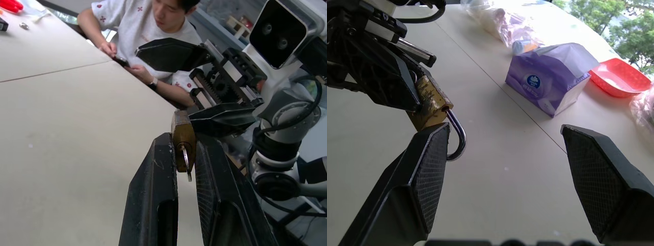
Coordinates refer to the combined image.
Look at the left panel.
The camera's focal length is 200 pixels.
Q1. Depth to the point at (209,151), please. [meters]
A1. 0.077

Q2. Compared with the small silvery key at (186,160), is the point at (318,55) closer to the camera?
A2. no

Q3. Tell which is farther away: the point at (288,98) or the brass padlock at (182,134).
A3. point at (288,98)

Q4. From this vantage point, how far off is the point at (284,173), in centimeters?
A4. 29.5

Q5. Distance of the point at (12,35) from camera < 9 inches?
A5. no

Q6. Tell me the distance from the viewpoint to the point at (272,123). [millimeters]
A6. 242

